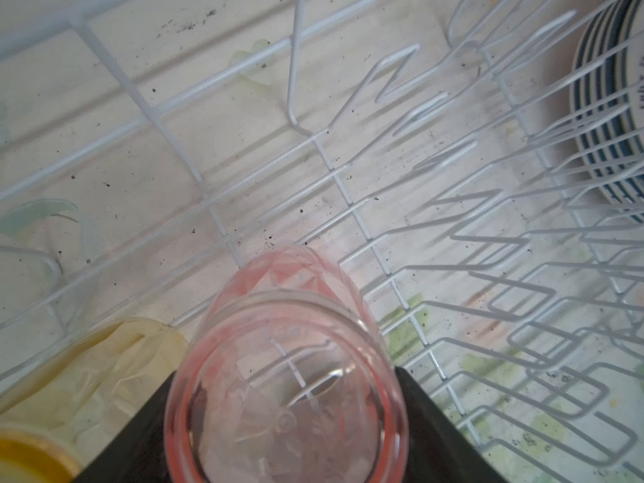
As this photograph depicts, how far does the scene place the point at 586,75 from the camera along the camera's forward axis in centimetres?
21.7

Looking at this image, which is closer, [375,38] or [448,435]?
[448,435]

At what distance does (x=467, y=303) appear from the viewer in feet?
0.752

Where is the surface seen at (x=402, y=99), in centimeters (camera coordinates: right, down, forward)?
(6.2, -10.6, 22.1)

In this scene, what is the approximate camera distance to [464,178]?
0.759 ft

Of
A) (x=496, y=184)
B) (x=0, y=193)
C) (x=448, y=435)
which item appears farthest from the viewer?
(x=496, y=184)

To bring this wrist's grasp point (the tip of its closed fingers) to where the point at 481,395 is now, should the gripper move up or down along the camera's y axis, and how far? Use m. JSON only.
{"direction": "down", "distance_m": 0.062}

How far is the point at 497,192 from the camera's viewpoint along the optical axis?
23.7 centimetres

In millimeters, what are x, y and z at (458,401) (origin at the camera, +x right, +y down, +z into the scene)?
(101, 113, 225)

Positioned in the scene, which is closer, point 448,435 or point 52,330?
point 448,435

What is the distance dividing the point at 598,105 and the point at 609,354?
0.185 metres

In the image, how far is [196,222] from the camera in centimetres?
18.4

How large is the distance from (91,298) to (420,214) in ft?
0.803

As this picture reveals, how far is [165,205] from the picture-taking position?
7.06 inches

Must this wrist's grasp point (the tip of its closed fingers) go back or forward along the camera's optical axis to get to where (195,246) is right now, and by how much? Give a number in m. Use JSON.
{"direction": "forward", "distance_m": 0.089}

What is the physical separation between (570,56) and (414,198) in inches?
7.20

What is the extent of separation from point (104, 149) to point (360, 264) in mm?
199

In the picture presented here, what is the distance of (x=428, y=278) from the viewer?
222mm

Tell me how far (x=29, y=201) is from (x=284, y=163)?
17.6 cm

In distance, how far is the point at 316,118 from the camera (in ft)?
0.673

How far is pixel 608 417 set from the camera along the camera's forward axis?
9.95 inches

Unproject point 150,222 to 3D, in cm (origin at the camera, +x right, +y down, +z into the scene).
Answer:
(-12.1, -1.3, 17.7)

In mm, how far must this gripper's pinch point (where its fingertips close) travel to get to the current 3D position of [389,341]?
135

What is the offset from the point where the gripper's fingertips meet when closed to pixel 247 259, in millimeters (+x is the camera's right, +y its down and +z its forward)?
(-42, -36, 96)

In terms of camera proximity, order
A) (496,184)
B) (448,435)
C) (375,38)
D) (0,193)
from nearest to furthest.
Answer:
(448,435) → (0,193) → (375,38) → (496,184)

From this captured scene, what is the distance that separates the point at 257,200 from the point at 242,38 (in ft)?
0.378
